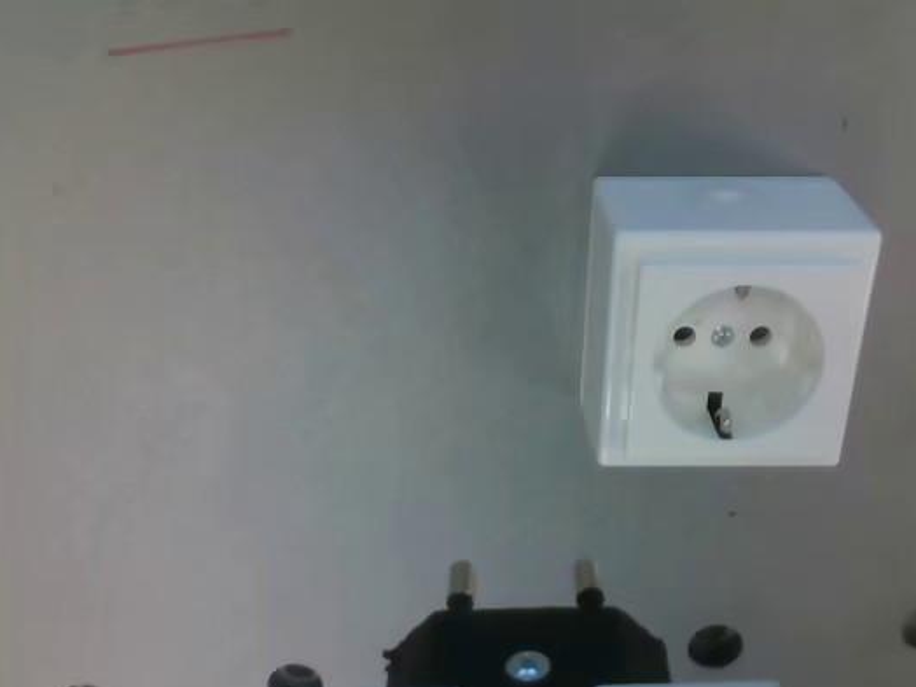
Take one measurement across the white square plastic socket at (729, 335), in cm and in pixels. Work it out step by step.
Real size ~ 7.4 cm
Edges: (728, 464), (732, 179)
Size in pixels = sqrt((732 - 728)**2 + (464 - 179)**2) = 285 px
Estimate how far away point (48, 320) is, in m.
0.296
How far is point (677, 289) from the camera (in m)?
0.241
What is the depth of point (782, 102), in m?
0.275
